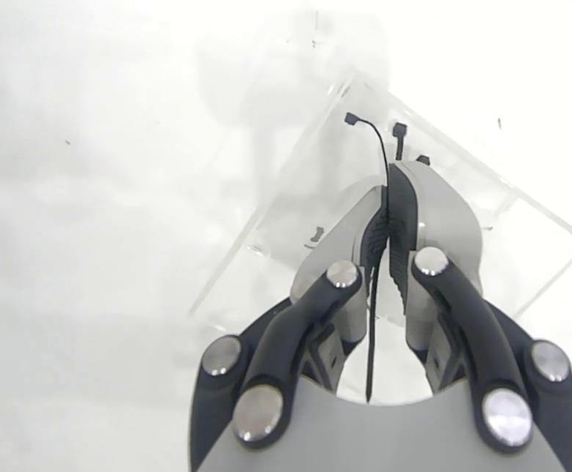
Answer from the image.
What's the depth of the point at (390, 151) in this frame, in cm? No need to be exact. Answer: 12
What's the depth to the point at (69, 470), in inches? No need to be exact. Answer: 10
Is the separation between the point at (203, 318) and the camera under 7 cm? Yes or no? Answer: No.
